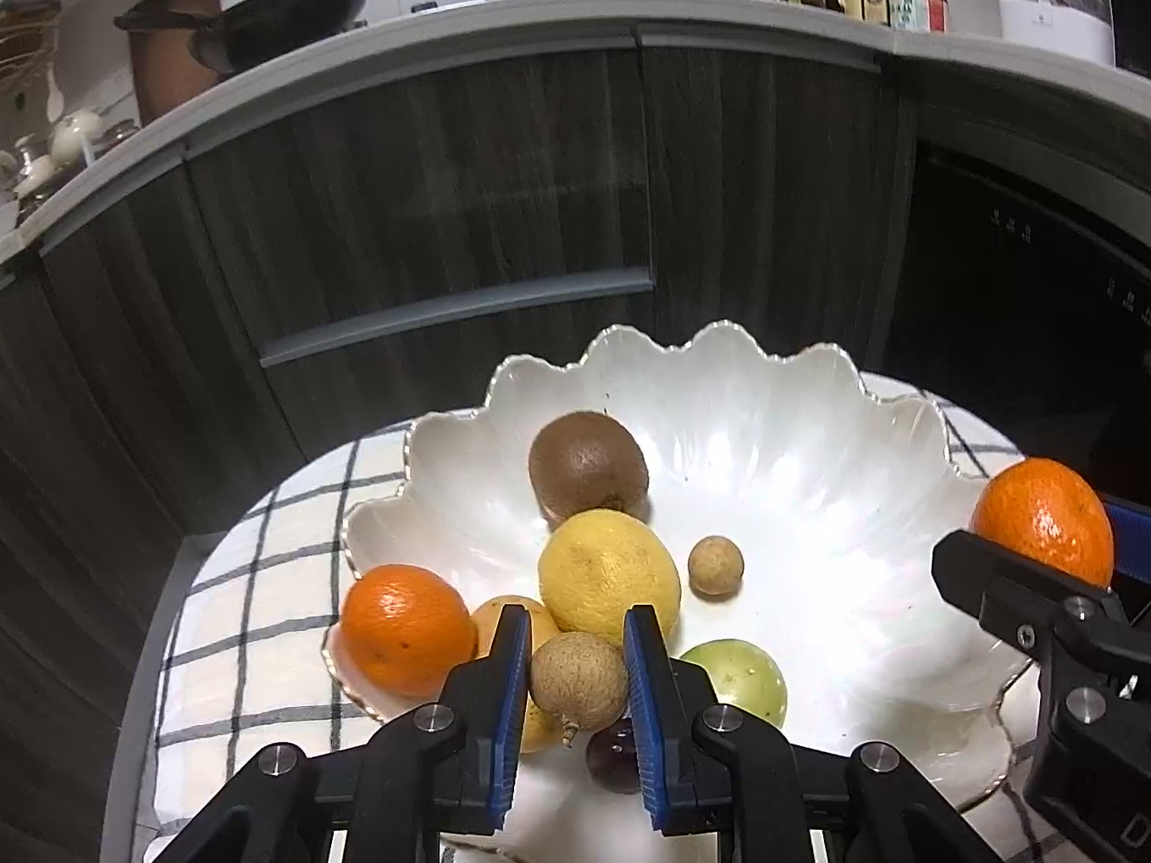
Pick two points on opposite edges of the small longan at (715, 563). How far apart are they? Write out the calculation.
Real span: about 3.0 cm
Edge pixels: (715, 535), (715, 601)
Span in the image = 601 - 535 = 66 px
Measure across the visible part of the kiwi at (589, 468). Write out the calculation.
Real span: about 5.6 cm
Edge pixels: (528, 475), (645, 462)
Span in the image = sqrt((645 - 528)^2 + (475 - 462)^2) = 118 px
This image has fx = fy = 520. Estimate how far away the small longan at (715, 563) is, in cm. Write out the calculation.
Depth = focal length * real span / span in the image = 520 * 3.0 / 66 = 23.6 cm
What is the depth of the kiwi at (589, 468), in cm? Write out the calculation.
Depth = focal length * real span / span in the image = 520 * 5.6 / 118 = 24.7 cm
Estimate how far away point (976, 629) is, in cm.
16.0
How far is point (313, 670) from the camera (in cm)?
22.7
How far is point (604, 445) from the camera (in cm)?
24.2
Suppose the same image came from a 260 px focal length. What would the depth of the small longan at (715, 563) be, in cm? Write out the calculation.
Depth = focal length * real span / span in the image = 260 * 3.0 / 66 = 11.8 cm
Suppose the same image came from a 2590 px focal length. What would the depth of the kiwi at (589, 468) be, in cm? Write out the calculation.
Depth = focal length * real span / span in the image = 2590 * 5.6 / 118 = 122.9 cm
